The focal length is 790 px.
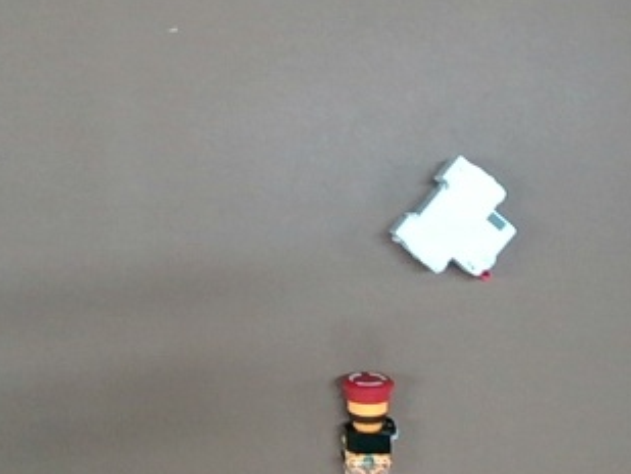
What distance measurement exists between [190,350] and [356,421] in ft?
0.441

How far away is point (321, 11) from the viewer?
0.589 metres

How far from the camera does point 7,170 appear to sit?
58.3 centimetres

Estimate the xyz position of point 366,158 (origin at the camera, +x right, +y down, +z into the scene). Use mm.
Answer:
(38, -59, 597)

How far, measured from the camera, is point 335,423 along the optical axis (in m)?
0.607

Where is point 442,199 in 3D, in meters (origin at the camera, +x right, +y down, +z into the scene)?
(0.090, -0.027, 0.568)

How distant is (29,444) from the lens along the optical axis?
1.955ft

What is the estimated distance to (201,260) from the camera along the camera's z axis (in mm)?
594

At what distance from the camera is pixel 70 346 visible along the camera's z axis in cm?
59.3

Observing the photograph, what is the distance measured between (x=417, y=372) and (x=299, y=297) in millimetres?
107

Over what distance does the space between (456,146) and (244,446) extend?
279 millimetres

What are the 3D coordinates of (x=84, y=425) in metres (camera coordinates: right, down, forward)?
(-0.176, 0.144, 0.597)

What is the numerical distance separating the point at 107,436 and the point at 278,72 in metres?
0.304

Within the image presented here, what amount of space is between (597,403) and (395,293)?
178 mm

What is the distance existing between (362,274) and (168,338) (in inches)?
6.07

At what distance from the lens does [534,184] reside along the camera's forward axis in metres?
0.604

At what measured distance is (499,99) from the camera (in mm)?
599

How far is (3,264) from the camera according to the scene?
1.926 ft
